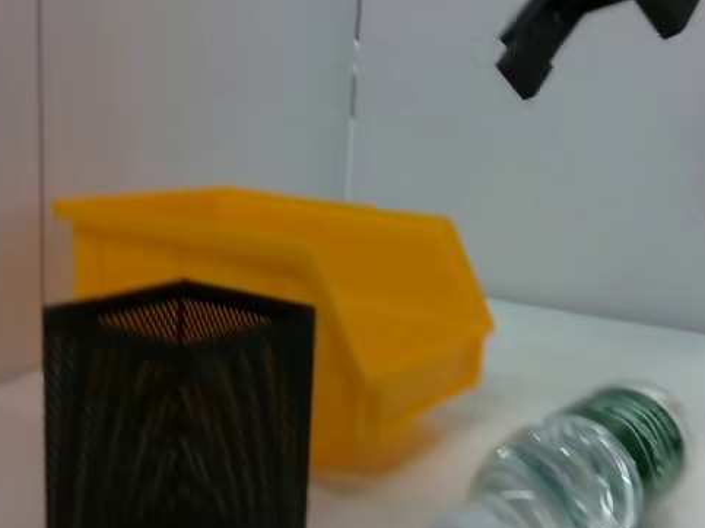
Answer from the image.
Of the trash can @ (333, 308) and the pen holder @ (180, 441), the camera is closer to the pen holder.
Of the surface at (609, 61) and the surface at (275, 476), the camera is closer to the surface at (275, 476).
Of the surface at (78, 358) and the surface at (207, 288), the camera is closer to the surface at (78, 358).
Of the bottle @ (567, 477) and the surface at (702, 67), the camera is closer to the bottle @ (567, 477).
Of the surface at (672, 238) and the surface at (361, 293), the camera is closer to the surface at (361, 293).
